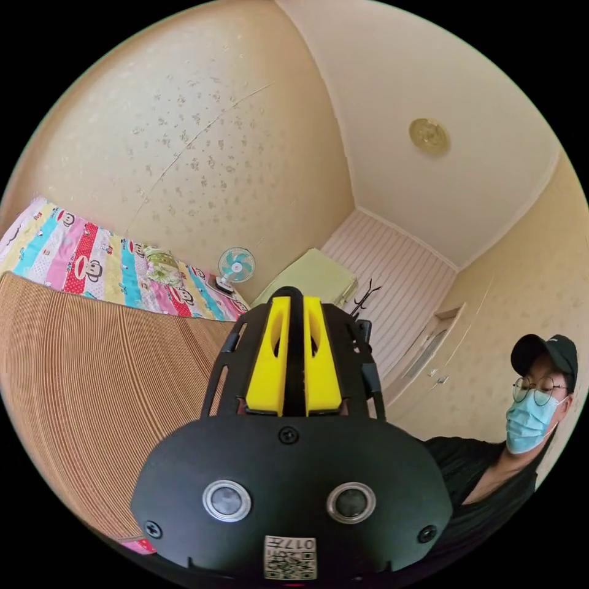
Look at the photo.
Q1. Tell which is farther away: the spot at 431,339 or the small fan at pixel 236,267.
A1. the spot at 431,339

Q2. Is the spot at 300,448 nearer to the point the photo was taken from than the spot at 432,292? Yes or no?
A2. yes

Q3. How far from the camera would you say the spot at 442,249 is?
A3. 1.99 meters

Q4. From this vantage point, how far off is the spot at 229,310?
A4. 1.25 meters

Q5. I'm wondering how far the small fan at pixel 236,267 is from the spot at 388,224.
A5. 2.42 meters

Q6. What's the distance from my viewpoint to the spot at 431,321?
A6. 2.14 meters

